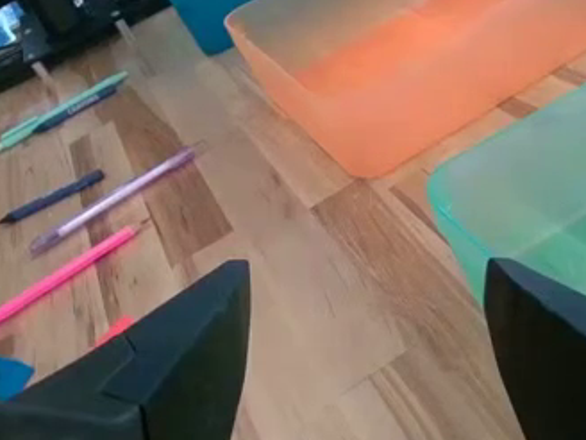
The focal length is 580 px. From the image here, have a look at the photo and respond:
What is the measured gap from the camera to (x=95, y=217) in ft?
1.390

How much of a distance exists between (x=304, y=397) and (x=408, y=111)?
0.166 meters

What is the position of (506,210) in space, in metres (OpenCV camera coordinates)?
(0.097, -0.005, 0.258)

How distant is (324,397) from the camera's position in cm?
25.9

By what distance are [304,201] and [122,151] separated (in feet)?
0.648

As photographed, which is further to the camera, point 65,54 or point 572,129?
point 65,54

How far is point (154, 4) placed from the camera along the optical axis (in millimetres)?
717

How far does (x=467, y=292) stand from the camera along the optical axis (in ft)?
0.890

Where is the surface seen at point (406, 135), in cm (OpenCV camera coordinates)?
(6.7, -5.0, 33.6)

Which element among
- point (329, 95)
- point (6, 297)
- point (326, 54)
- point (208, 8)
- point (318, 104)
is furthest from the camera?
point (208, 8)

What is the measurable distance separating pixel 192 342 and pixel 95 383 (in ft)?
0.043

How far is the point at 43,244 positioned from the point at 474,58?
1.035ft

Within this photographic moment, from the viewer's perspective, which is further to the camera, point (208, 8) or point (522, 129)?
point (208, 8)

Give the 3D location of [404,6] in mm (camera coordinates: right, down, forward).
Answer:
(98, -186, 490)

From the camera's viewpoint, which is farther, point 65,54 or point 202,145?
point 65,54

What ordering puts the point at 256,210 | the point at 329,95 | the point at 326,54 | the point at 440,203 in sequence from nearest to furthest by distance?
the point at 440,203 < the point at 256,210 < the point at 329,95 < the point at 326,54

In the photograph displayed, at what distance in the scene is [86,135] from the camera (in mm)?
527

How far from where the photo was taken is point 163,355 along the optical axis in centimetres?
7.0

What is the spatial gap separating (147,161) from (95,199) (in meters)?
0.048

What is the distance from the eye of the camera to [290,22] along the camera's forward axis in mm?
458

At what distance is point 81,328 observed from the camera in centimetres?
34.6

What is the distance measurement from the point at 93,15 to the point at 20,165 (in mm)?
267

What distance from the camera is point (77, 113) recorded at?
57.0 cm
